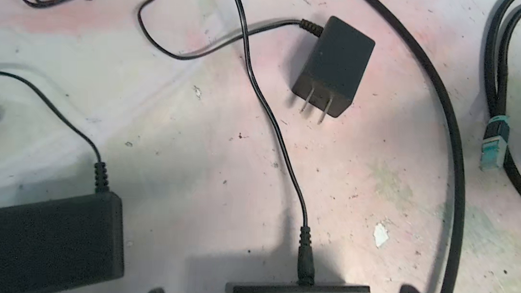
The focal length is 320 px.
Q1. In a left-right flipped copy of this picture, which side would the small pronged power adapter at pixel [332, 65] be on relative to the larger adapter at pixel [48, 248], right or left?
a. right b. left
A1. b

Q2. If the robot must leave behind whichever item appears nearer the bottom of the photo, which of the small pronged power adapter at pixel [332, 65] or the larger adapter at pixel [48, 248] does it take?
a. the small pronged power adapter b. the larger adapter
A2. a

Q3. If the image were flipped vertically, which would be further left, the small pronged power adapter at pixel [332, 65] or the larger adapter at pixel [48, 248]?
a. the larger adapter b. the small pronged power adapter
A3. a

